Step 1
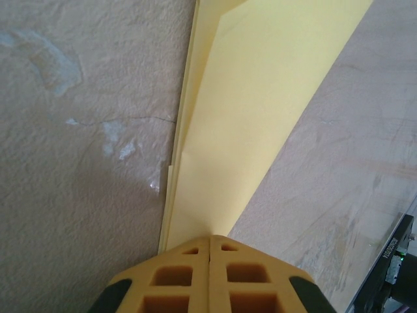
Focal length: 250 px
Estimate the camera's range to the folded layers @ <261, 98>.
around 9.6cm
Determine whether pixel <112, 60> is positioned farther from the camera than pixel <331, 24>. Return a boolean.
false
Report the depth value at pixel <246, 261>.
around 7.2cm
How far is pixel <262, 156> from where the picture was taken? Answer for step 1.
around 10.6cm
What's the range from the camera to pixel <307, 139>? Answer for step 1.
around 13.2cm
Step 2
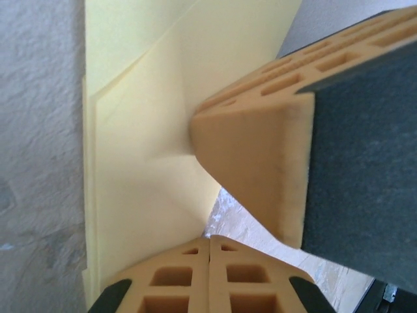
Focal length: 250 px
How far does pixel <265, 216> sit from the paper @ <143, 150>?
around 3.5cm
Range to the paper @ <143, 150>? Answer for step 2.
around 6.8cm
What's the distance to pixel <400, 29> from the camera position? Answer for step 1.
around 19.9cm
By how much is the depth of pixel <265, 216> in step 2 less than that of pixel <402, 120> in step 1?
20.3cm
